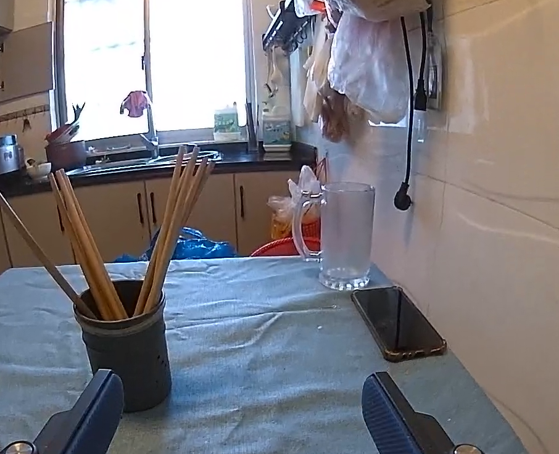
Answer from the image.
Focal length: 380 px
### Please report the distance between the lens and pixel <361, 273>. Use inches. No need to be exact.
22 inches, roughly.

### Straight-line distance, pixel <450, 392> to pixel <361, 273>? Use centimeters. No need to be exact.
roughly 26 centimeters

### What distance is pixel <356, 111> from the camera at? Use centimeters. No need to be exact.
Looks like 99 centimeters.

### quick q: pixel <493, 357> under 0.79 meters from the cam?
yes

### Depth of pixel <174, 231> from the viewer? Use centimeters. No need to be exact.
Around 30 centimeters.

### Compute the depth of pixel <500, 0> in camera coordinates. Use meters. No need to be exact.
Estimated at 0.40 meters.

